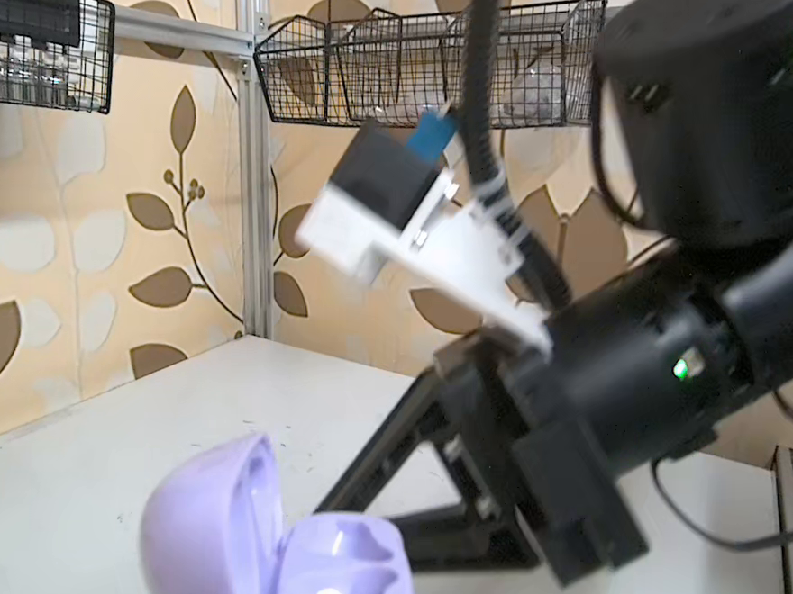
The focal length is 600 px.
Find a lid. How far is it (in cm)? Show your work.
Position in the image: (211, 520)
Edges: (142, 520), (278, 548)
Size in pixels = sqrt((278 - 142)^2 + (548 - 520)^2) = 139 px
Physical size: about 1.9 cm
Distance = focal length * physical size / size in pixels = 600 * 1.9 / 139 = 8.2 cm
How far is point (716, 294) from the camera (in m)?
0.195
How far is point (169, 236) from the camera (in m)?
0.831
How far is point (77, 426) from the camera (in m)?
0.661
